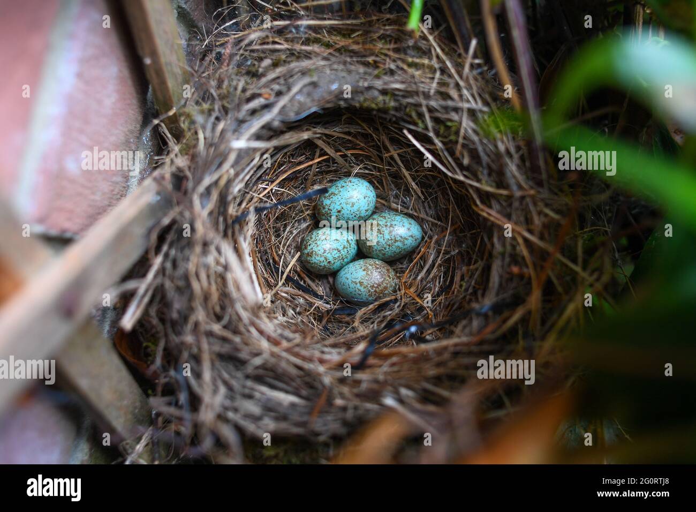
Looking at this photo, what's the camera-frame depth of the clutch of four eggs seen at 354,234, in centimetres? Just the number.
26.1
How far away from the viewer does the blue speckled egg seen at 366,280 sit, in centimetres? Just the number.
24.3
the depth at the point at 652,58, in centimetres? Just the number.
14.0
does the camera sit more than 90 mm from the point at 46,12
yes
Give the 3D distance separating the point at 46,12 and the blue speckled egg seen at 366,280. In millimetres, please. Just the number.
149
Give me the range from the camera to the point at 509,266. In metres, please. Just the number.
0.197
